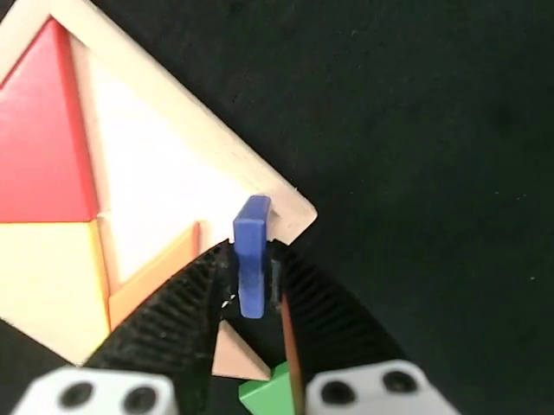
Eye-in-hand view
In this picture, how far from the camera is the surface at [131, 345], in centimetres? 9 cm.
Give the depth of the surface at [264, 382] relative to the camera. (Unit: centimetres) 18 cm.
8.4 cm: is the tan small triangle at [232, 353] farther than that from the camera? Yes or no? Yes.
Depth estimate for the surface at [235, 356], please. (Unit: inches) 7 in.
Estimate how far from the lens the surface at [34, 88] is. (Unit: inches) 5 in.
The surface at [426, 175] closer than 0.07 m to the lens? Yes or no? No.
